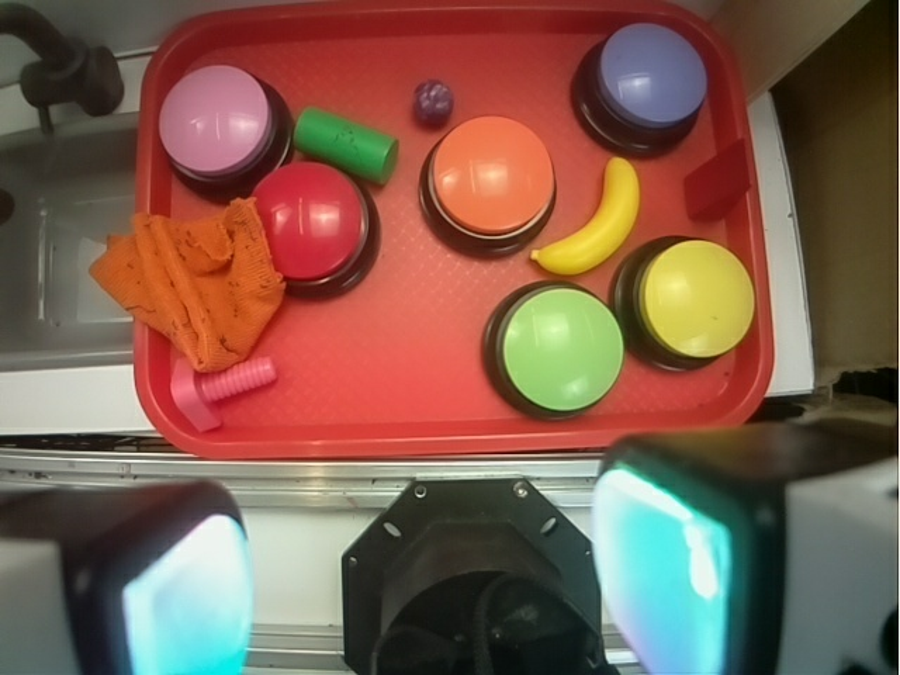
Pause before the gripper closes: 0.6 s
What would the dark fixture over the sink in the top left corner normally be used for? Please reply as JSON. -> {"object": "faucet", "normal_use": "running water into the sink"}
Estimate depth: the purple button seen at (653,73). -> ~28.0 centimeters
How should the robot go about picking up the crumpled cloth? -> Pinch a raised fold of the fabric and lift it slowly so it doesn't drag other things along.
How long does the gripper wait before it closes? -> The gripper waits 0.6 s before it closes.
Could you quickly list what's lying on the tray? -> Six round buttons, toy banana, orange cloth, pink bolt, green cylinder, small purple ball, red block
